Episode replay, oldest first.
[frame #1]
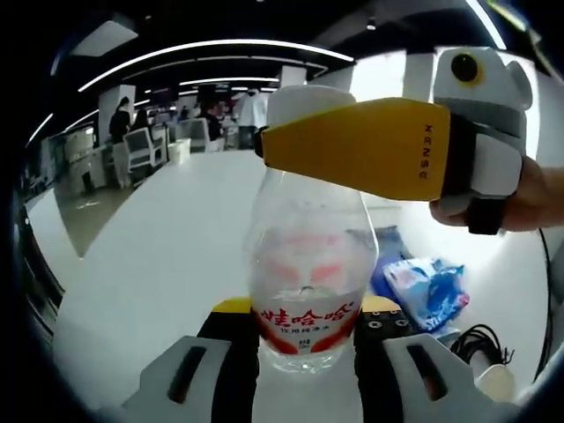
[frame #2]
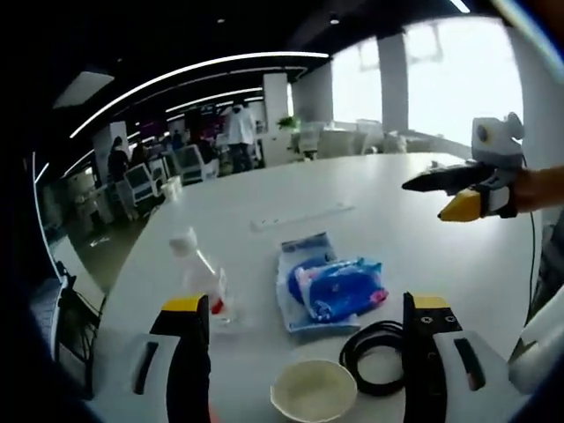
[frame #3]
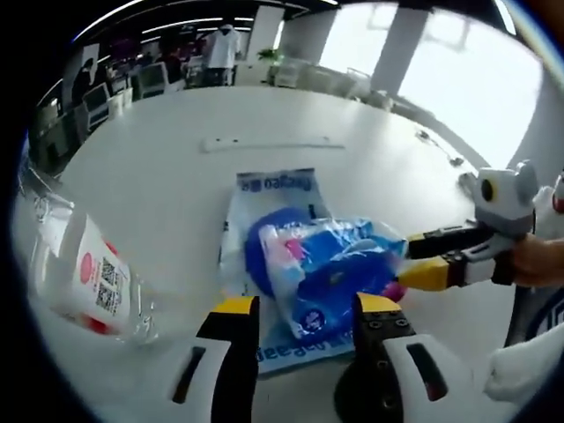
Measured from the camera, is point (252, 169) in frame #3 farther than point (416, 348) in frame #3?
yes

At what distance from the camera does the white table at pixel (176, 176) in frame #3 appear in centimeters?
~21.8 cm

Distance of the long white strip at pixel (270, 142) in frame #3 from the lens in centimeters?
~32.7 cm

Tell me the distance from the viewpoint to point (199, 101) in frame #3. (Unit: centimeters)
~44.8 cm

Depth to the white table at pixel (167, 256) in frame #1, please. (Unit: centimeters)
~21.8 cm

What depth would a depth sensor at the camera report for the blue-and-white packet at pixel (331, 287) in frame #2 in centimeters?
~26.8 cm

